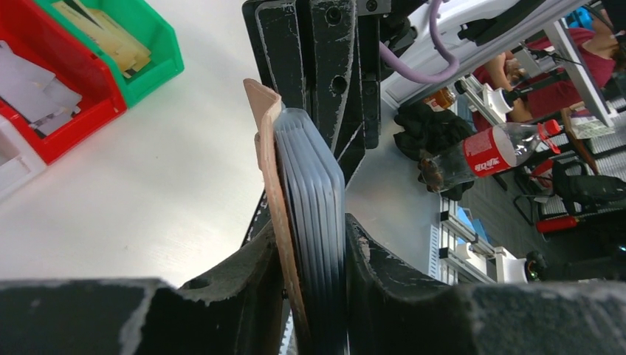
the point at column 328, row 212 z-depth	3.3 inches
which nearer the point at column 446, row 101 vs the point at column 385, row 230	The point at column 385, row 230
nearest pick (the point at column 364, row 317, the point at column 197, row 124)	The point at column 364, row 317
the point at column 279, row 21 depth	6.2 inches
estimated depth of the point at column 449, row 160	32.9 inches
